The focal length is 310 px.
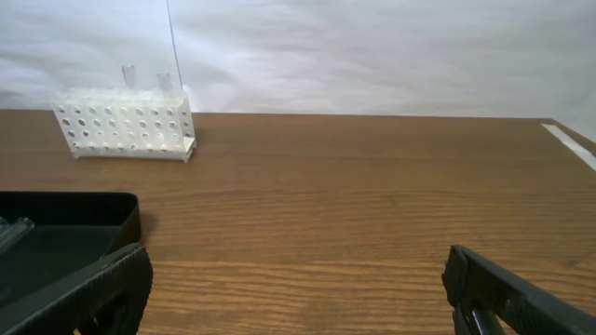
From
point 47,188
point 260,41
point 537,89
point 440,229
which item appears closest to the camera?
point 440,229

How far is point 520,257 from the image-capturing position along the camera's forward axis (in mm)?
326

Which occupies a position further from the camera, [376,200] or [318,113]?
[318,113]

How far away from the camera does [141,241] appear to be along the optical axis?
32.8 cm

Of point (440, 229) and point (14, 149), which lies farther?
point (14, 149)

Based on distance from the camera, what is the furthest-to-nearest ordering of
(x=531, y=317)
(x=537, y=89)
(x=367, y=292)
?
(x=537, y=89)
(x=367, y=292)
(x=531, y=317)

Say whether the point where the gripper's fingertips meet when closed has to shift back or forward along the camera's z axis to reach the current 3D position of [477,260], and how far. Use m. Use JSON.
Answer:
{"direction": "back", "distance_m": 0.017}

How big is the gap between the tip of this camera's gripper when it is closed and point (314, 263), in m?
0.224

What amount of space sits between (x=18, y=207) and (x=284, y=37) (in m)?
0.452

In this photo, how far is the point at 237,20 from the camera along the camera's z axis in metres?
0.529

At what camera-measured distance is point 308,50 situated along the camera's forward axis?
56.0 cm

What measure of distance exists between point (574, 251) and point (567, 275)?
1.81 inches

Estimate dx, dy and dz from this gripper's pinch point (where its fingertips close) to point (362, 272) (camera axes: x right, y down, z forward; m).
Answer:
(0.064, 0.073, 0.207)

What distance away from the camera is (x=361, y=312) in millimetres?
269

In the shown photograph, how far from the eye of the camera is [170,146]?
1.489ft

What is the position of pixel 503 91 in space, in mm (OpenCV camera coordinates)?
(415, -160, 610)

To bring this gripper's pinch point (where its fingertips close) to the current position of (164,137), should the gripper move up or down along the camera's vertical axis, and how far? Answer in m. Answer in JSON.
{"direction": "up", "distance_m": 0.078}

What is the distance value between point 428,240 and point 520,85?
467 mm

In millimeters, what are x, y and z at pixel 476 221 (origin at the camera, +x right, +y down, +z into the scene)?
(219, 63, 371)

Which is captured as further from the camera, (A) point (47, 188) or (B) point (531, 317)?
(A) point (47, 188)

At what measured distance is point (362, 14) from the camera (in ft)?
1.731

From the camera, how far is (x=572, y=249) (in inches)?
13.28

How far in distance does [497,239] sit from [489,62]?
392mm

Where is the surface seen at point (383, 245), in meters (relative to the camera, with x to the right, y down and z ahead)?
(0.094, 0.083, 0.336)

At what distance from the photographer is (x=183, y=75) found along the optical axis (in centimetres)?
58.2

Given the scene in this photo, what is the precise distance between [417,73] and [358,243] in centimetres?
40.3

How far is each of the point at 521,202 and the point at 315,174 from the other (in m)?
0.283
